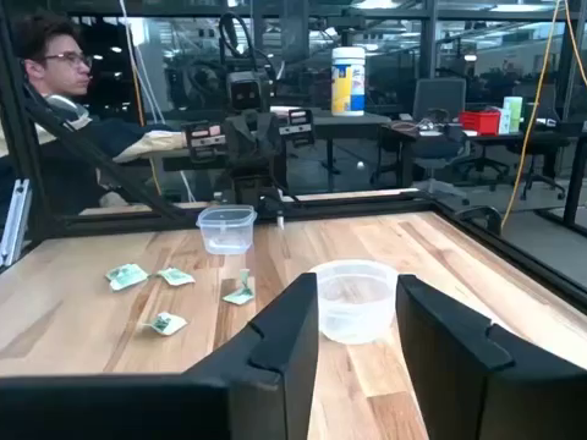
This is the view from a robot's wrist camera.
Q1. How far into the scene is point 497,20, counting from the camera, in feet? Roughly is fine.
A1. 11 feet or so.

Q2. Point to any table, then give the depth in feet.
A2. 80,293, 2 feet

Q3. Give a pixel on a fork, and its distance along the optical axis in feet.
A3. This photo doesn't show any fork.

